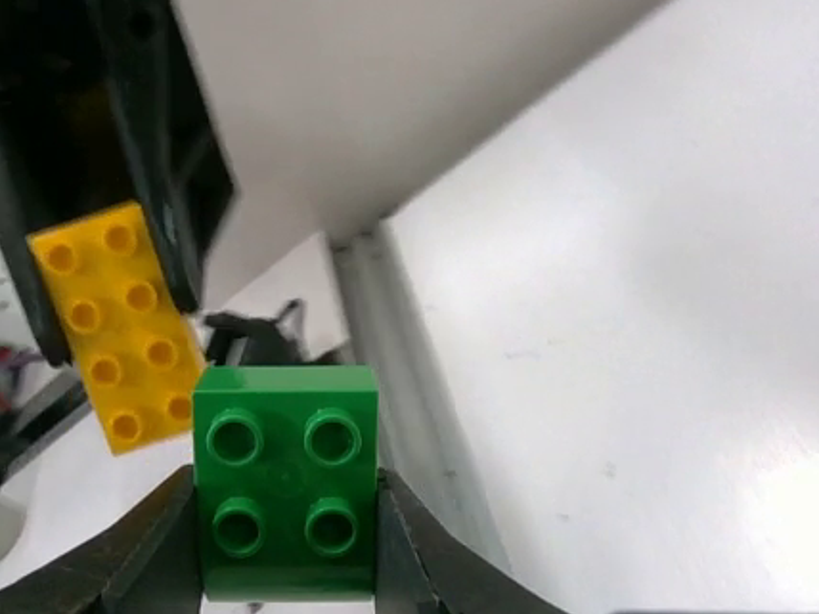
the small green brick @ (287,435) span across: 3.1 cm
the small green brick @ (287,435) camera distance: 12.6 cm
